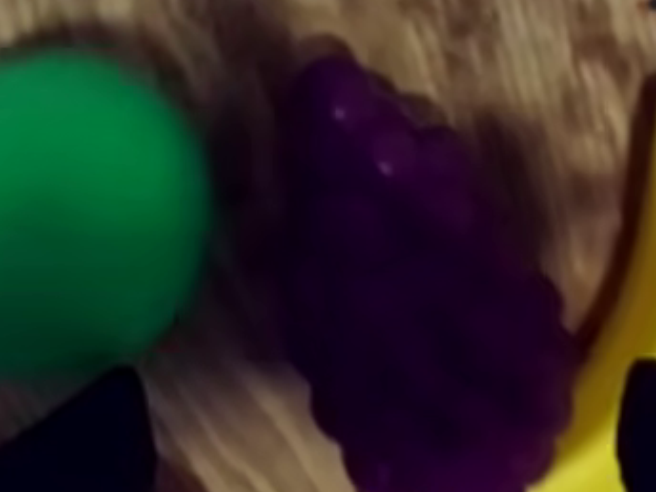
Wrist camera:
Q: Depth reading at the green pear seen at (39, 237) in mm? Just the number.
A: 137
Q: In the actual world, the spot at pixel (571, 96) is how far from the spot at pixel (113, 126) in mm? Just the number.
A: 122
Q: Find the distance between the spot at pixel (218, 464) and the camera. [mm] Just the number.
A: 194
